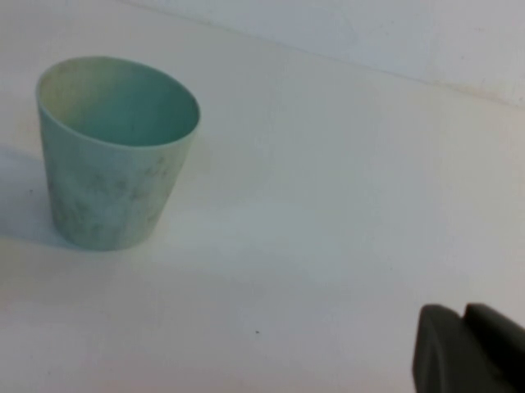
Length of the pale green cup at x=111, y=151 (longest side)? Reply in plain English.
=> Best guess, 10.6 cm.
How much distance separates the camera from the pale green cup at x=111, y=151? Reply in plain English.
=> That's 22.3 cm.
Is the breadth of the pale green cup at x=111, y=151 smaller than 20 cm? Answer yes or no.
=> yes
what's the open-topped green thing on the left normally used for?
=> holding drinks or small items
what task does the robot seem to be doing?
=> It may be about to pick up the green cup, but the gripper isn't holding it yet.
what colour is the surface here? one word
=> White
